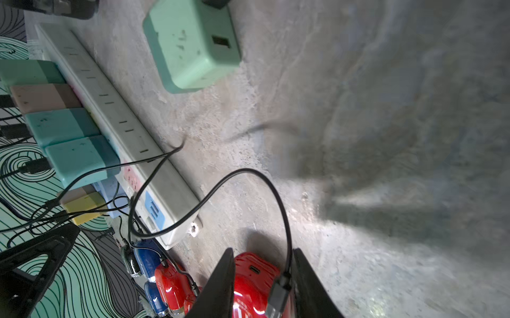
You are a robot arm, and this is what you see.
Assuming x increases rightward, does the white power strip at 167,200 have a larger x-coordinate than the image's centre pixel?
no

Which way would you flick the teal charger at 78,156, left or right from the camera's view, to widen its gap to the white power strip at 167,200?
left

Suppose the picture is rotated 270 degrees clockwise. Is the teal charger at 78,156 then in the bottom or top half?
bottom

